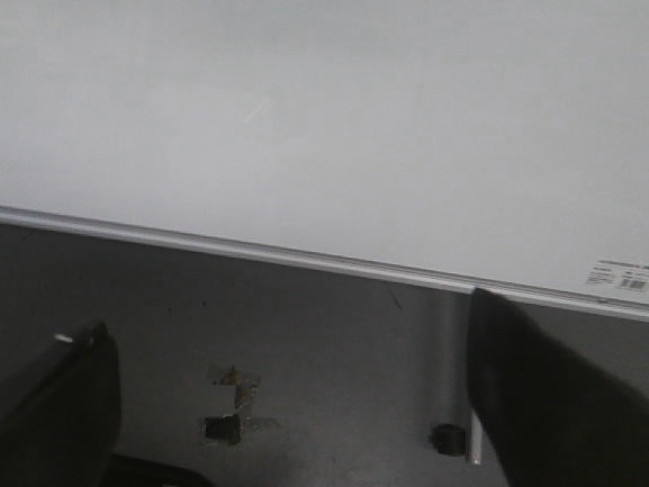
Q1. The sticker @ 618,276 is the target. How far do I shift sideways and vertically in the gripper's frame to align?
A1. 23.6 cm to the right / 12.1 cm down

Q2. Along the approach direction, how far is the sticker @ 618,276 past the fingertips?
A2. Roughly 26.6 cm

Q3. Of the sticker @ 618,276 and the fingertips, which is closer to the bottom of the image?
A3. The fingertips

